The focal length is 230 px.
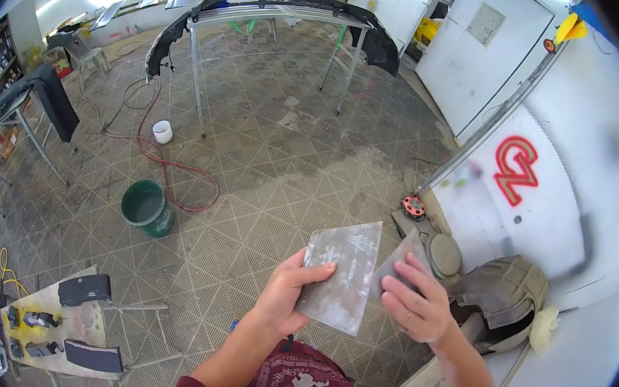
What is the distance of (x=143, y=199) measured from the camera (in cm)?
119.7

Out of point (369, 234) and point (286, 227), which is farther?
point (286, 227)

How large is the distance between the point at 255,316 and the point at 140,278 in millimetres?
1506

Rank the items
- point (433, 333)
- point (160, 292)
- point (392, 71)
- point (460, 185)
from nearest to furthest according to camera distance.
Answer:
1. point (433, 333)
2. point (160, 292)
3. point (460, 185)
4. point (392, 71)

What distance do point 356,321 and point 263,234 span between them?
4.532ft

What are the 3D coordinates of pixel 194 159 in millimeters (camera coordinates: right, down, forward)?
(-928, -294, 1724)

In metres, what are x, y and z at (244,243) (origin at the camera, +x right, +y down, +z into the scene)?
(-0.429, 0.328, 1.480)

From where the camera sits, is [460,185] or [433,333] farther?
[460,185]

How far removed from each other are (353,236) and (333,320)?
11.2 cm

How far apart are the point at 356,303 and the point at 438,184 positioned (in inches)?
71.92

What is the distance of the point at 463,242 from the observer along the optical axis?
1496mm

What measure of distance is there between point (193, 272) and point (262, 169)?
0.931m

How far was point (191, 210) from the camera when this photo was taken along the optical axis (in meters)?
1.500

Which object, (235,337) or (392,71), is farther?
(392,71)

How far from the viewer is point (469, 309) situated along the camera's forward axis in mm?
1110

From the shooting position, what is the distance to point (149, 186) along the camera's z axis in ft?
3.886

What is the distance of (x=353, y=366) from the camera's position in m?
1.204

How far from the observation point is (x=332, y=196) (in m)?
1.824

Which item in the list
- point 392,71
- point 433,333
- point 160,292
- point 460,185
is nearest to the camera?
point 433,333

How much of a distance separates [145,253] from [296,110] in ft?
6.034

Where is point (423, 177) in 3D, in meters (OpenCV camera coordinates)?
(1.169, -0.181, 2.182)

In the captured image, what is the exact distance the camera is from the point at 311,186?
1813 millimetres

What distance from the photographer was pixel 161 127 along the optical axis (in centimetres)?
161.1
